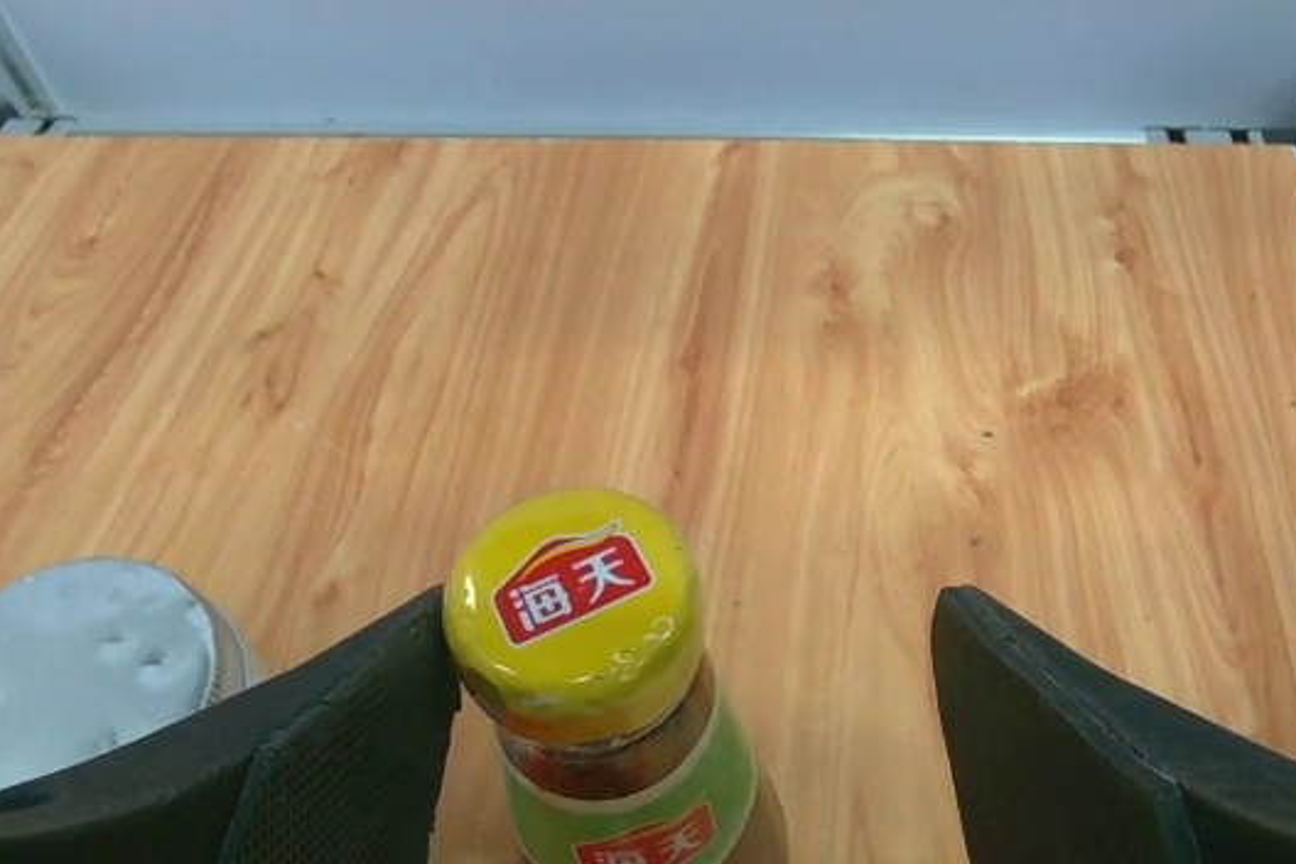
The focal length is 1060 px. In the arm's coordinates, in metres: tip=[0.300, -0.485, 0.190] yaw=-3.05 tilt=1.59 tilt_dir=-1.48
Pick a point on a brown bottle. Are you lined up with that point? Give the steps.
Brown bottle: pixel (654, 857)
Going straight down, the gripper lands at: (695, 593)
Gap right in the image ≈ -0.011 m
Gap up in the image ≈ -0.023 m
Image right, in the arm's axes = (cos(yaw), sin(yaw)) = (cos(-3.05), sin(-3.05)) = (-0.996, -0.091)
Image up, in the arm's axes = (-sin(yaw), cos(yaw)) = (0.091, -0.996)
Move = gap right · image right + gap up · image up = -0.011 · (-0.996, -0.091) + (-0.023) · (0.091, -0.996) = (0.009, 0.024) m
Target = tip + move = (0.300, -0.485) + (0.009, 0.024) = (0.309, -0.461) m
Length of the move = √(0.009² + 0.024²) = 0.026 m
Lined up (within 0.02 m)? 0.026 ≥ 0.02, so no
